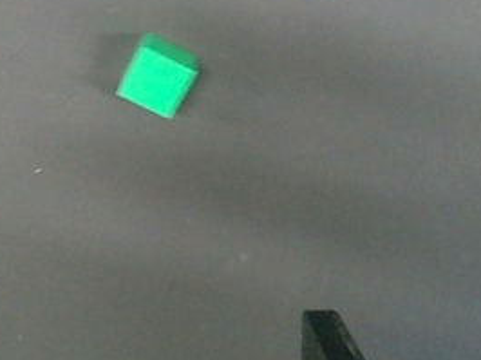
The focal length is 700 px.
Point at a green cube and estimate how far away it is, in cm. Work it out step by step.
Position in the image: (160, 75)
Opposite edges: (131, 63), (188, 90)
Size in the image = sqrt((188 - 131)**2 + (90 - 63)**2) = 63 px
True size ~ 3.9 cm
Distance from the camera = focal length * true size / size in the image = 700 * 3.9 / 63 = 43.3 cm
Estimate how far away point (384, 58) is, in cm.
45.2
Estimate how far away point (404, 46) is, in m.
0.45
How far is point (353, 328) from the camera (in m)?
0.53
